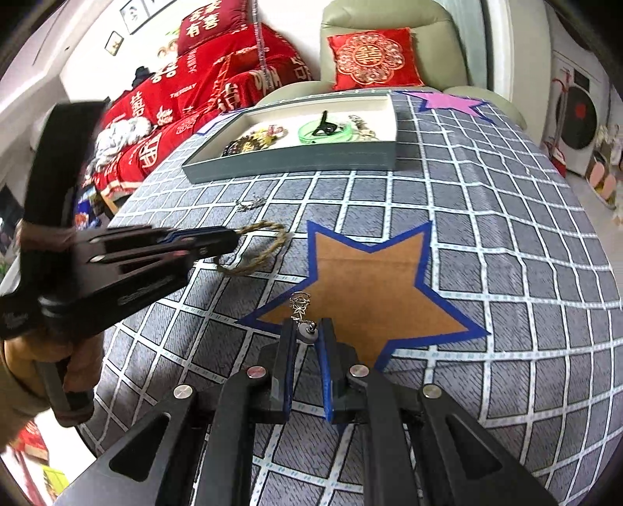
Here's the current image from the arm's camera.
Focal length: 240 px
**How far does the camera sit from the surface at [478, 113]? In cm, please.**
The surface at [478, 113] sits about 30.2 cm away.

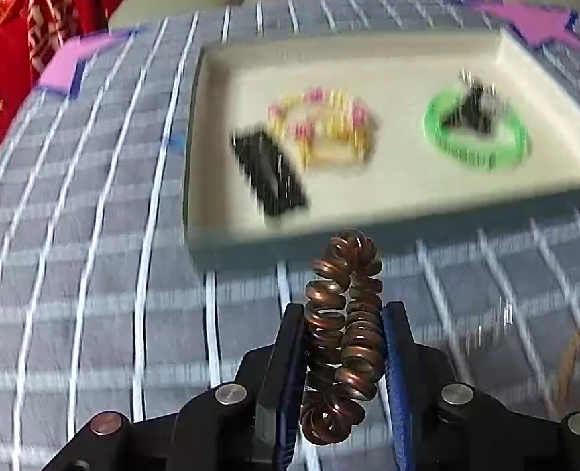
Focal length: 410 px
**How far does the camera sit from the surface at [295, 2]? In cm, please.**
The surface at [295, 2] sits about 45.8 cm away.

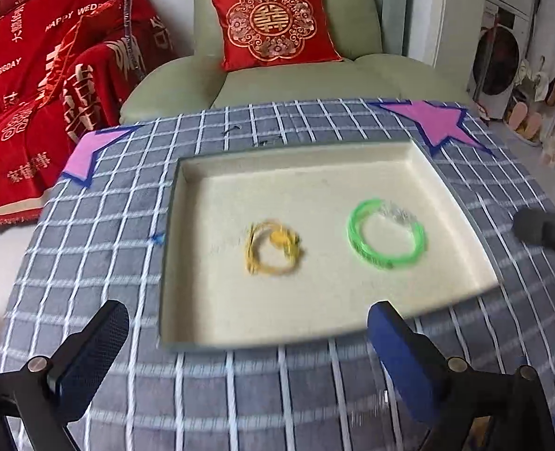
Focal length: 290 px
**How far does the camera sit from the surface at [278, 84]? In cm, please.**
The surface at [278, 84] sits about 74.5 cm away.

